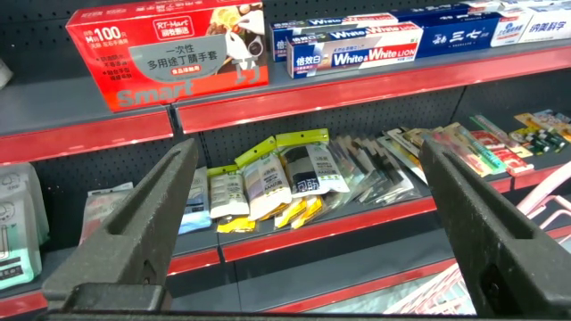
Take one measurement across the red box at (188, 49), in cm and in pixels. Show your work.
True size ≈ 23.3 cm
Edges: (85, 62), (264, 40)
Size in the image = √((264 − 85)² + (62 − 40)²) = 180 px
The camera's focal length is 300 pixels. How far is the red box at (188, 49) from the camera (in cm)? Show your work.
Distance = focal length × true size ÷ size in the image = 300 × 23.3 ÷ 180 = 38.8 cm
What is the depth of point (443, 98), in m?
0.968
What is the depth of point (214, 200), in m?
0.777
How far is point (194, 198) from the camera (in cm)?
77.9
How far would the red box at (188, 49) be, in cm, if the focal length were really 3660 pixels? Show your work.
Distance = focal length × true size ÷ size in the image = 3660 × 23.3 ÷ 180 = 473.8 cm
